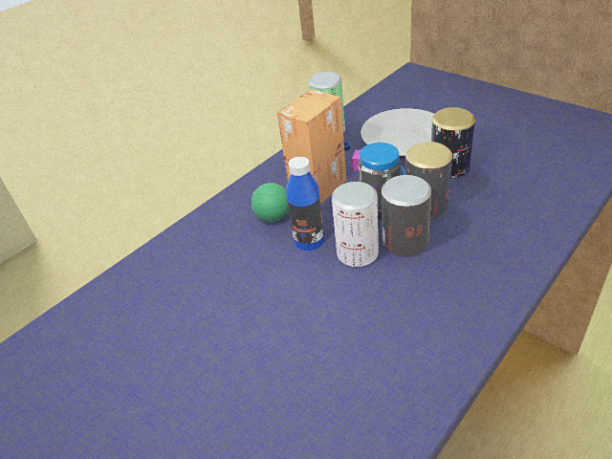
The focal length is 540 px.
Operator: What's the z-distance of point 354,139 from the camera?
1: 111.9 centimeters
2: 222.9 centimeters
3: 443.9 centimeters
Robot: 1
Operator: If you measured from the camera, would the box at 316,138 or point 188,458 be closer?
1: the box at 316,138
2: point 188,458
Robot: 2
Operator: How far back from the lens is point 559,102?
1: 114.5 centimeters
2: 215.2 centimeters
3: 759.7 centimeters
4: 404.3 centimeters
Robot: 1
